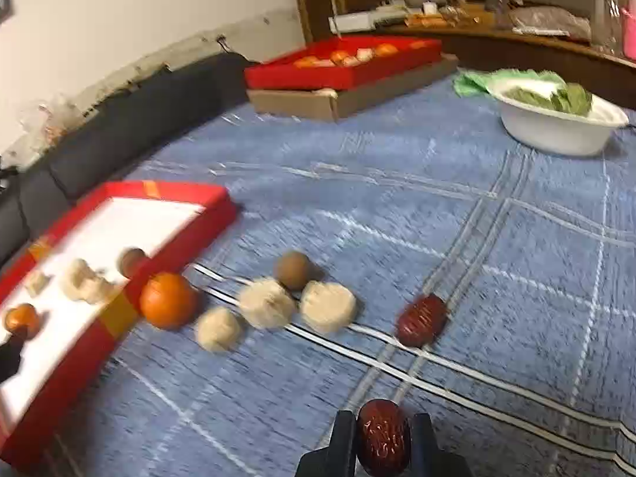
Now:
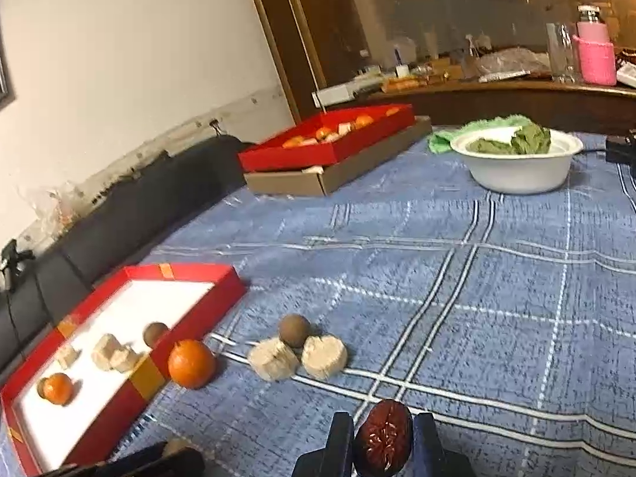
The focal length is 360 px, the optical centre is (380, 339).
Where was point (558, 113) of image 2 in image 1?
[594, 80]
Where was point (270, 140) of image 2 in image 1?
[280, 58]
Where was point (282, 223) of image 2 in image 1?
[286, 145]
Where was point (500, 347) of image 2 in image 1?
[532, 325]
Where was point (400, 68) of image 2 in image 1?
[428, 5]
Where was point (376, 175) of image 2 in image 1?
[394, 107]
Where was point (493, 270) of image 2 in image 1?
[526, 232]
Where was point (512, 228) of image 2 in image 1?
[545, 189]
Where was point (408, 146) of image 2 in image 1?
[431, 83]
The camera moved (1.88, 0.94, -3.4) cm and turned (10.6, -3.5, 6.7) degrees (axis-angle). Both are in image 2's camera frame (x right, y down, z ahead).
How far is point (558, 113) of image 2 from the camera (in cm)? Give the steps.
In image 1: (594, 80)
Lens distortion: too large to triangulate
Depth ≈ 59.4 cm
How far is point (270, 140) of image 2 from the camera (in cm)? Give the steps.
In image 1: (280, 58)
Lens distortion: too large to triangulate
Depth ≈ 59.7 cm
